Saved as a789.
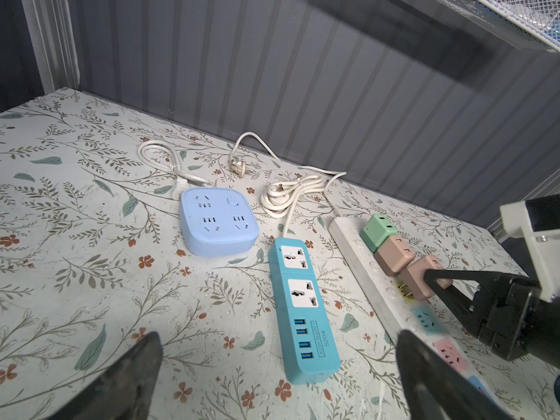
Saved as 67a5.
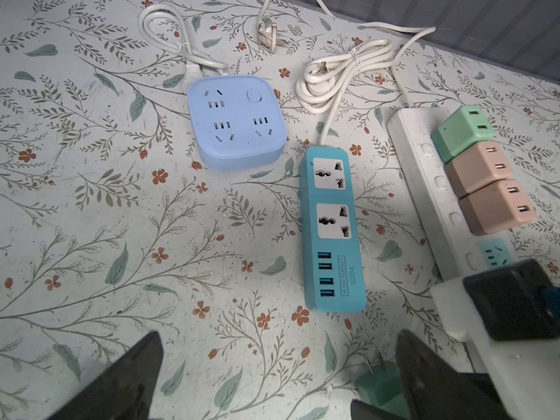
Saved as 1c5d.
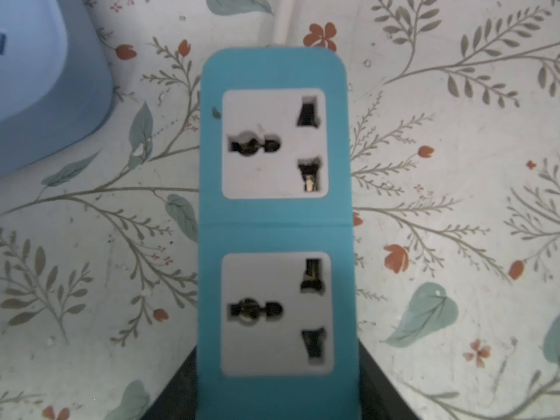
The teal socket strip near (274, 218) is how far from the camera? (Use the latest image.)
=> 0.071m
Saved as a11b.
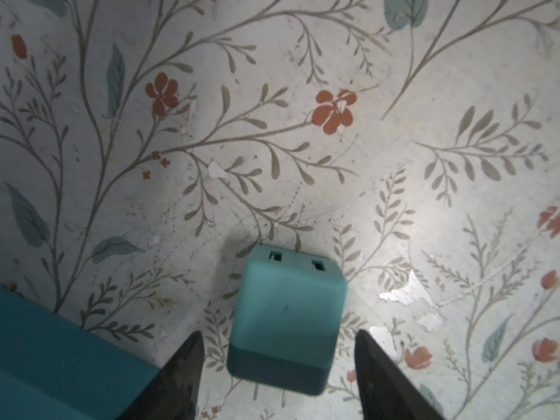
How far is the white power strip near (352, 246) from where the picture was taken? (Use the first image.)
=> 0.381m
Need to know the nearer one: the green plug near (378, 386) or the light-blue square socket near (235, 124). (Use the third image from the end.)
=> the green plug
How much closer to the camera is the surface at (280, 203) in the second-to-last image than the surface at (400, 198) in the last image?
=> 0.033m
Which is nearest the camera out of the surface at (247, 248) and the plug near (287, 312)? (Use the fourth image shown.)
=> the plug near (287, 312)
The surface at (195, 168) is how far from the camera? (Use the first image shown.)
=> 0.427m
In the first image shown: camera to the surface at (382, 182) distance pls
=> 0.659m
